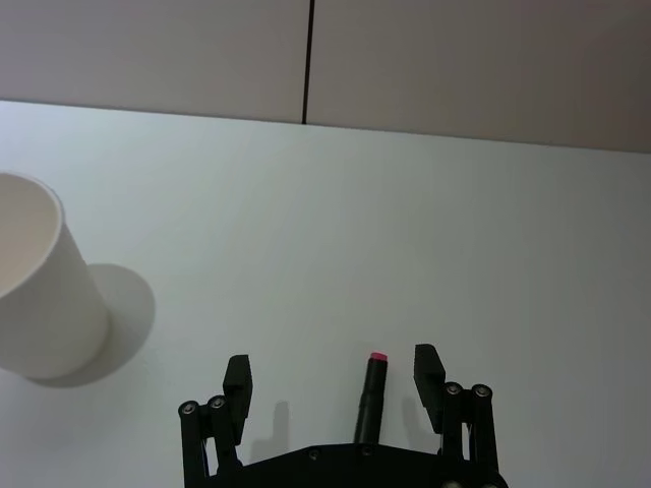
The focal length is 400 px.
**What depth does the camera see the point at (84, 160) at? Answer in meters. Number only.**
0.390

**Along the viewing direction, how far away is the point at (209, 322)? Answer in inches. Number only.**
11.9

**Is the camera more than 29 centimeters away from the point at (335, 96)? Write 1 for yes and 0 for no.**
1

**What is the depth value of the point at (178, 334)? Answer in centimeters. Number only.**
29.4

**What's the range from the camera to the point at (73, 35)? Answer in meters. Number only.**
0.351

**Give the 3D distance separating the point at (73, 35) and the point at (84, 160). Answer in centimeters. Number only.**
11.1

